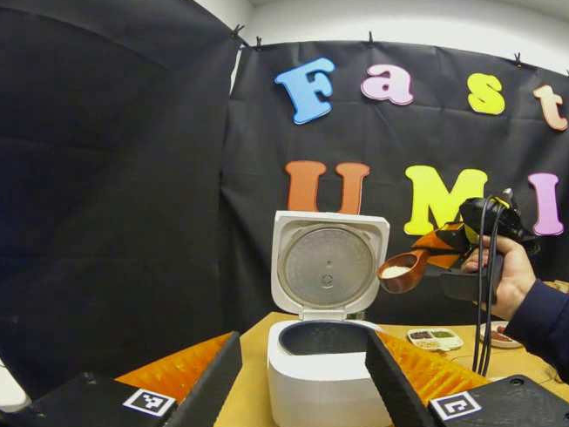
**Question:** How far does the camera sit from the surface at (435, 321)? Round it.
**Answer:** I'd say 88 cm.

**Question:** Can you tell how far the surface at (342, 134) is from the camera? Round it.
**Answer:** The surface at (342, 134) sits about 105 cm away.

**Question:** How far do you reckon the surface at (480, 136) is from the surface at (380, 174)? Round it.
**Answer:** 49 cm

**Question:** which of the surface at (153, 303) and the surface at (421, 46) does the camera see from farther away
**Answer:** Probably the surface at (421, 46).

**Question:** What is the Euclidean distance between the surface at (342, 134) and the surface at (314, 103)? Round it.
**Answer:** Approximately 20 cm.

**Question:** Let me know the depth of the surface at (380, 174). Round it.
**Answer:** Approximately 101 cm.

